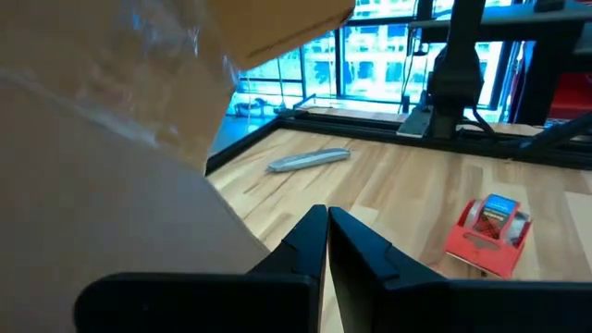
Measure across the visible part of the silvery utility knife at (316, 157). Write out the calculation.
Real size ≈ 15.4 cm
Opposite edges: (268, 167), (349, 151)
Apparent size = √((349 − 268)² + (167 − 151)²) = 83 px
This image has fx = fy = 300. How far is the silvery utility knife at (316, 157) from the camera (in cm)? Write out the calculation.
Distance from the camera = focal length × real size ÷ apparent size = 300 × 15.4 ÷ 83 = 55.7 cm
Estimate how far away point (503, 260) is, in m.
0.284
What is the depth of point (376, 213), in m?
0.412
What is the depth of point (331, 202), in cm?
44.5
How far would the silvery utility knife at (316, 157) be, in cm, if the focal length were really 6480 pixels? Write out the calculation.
Distance from the camera = focal length × real size ÷ apparent size = 6480 × 15.4 ÷ 83 = 1202.3 cm
